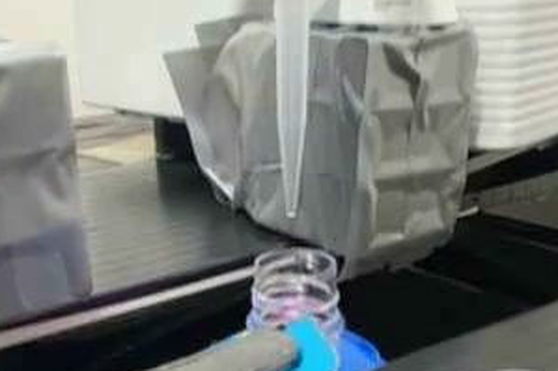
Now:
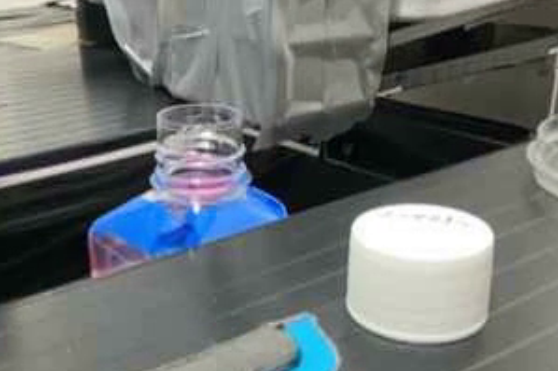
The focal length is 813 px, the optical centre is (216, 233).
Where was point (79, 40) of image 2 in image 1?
[156, 153]
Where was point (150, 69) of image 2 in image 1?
[231, 194]
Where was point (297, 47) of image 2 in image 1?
[381, 183]
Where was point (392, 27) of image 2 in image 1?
[471, 155]
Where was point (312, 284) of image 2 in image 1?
out of view
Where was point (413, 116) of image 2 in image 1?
[488, 225]
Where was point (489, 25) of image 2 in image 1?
out of view
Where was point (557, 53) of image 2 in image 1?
out of view
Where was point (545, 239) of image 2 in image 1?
out of view
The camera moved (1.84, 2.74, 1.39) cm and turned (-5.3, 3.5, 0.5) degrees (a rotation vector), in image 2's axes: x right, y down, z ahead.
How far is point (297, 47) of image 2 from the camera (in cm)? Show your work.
Match in image 1: (381, 183)
Lens distortion: small
With the camera's turn undone = (381, 183) rotated by (5.3, -3.5, -0.5) degrees = (330, 107)
Disparity in y = 107 - 47 = 60 px
Pixels from centre = 107 - 233 = -126 px
Depth = (focal length * move down - pixels from centre * move ahead) / disparity = (813 * 2.74 - (-126) * 1.39) / 60 = (2227.62 - (-175.14)) / 60 = 2402.76 / 60 = 40.0 cm
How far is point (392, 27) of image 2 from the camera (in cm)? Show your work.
Match in image 1: (471, 155)
Lens distortion: small
With the camera's turn undone = (471, 155) rotated by (5.3, -3.5, -0.5) degrees = (419, 78)
Disparity in y = 78 - 27 = 51 px
Pixels from centre = 78 - 233 = -155 px
Depth = (focal length * move down - pixels from centre * move ahead) / disparity = (813 * 2.74 - (-155) * 1.39) / 51 = (2227.62 - (-215.45)) / 51 = 2443.07 / 51 = 47.9 cm
